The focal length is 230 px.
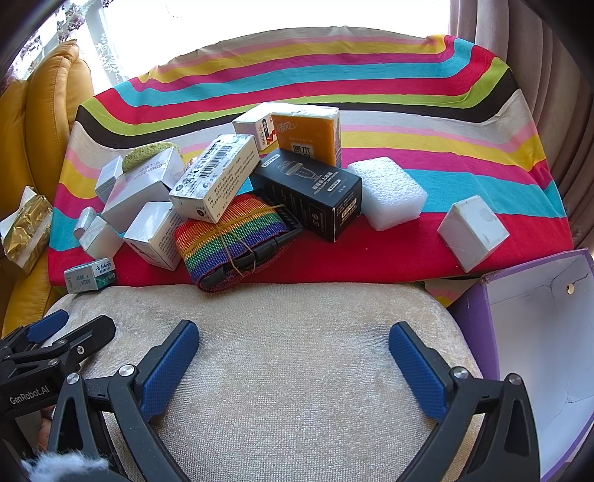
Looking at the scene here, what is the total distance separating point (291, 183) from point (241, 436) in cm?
15.2

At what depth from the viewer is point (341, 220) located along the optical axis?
158 mm

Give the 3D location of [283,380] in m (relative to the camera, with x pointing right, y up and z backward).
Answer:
(-0.004, -0.054, -0.089)

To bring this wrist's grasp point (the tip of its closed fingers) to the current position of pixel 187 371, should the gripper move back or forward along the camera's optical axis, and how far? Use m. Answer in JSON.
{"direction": "back", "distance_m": 0.037}

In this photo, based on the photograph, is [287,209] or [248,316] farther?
[287,209]

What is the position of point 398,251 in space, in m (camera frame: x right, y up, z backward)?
(0.080, 0.003, -0.162)

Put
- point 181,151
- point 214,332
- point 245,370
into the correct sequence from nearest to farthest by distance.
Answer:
point 245,370 → point 214,332 → point 181,151

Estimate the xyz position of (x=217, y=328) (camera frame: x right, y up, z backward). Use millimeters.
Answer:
(-42, -40, -117)

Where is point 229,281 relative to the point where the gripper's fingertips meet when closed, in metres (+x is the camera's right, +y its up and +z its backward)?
(-0.042, 0.020, -0.011)

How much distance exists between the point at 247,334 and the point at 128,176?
0.714 feet

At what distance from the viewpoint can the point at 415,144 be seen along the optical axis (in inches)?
9.50

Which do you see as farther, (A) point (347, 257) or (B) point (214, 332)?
(A) point (347, 257)

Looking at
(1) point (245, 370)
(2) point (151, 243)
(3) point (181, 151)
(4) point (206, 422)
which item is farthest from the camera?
(3) point (181, 151)

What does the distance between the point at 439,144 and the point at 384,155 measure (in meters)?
0.106

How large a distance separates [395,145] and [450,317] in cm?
21.3

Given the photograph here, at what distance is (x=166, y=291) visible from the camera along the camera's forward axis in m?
0.150

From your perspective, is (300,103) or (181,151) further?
(300,103)

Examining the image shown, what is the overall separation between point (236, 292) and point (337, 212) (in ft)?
0.275

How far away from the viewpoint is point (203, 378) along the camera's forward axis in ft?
0.293

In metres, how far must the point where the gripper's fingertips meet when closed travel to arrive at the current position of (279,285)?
0.031

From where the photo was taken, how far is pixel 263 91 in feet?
1.298

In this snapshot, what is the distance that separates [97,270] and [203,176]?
0.455 feet

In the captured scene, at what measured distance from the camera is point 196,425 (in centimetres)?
6.8

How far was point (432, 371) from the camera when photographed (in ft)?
0.216

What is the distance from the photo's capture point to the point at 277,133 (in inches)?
6.80

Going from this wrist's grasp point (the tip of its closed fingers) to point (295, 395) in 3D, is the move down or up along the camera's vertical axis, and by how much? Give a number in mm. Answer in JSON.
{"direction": "down", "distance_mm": 22}

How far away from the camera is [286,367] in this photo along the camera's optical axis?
0.311ft
